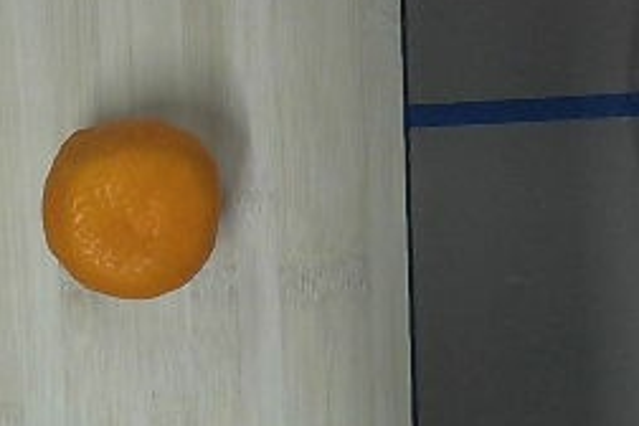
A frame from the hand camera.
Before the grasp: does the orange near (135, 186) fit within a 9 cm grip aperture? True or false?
True

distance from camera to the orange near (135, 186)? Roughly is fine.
Approximately 44 cm

